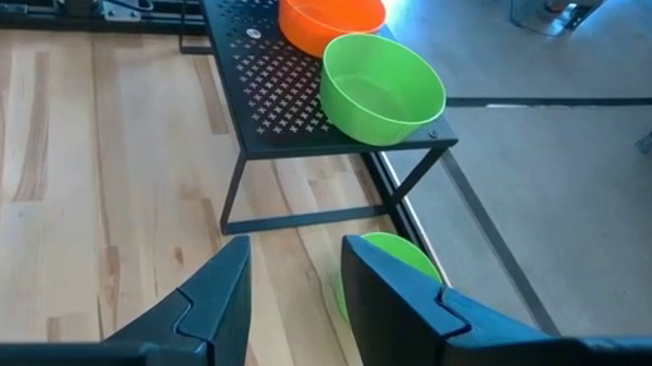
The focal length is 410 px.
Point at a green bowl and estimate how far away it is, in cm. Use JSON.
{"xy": [382, 90], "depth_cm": 42.6}
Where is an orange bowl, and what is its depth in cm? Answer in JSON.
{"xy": [323, 3], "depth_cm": 46.4}
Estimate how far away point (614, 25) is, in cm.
339.4
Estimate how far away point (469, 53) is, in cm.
257.2
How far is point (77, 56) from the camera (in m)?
0.563
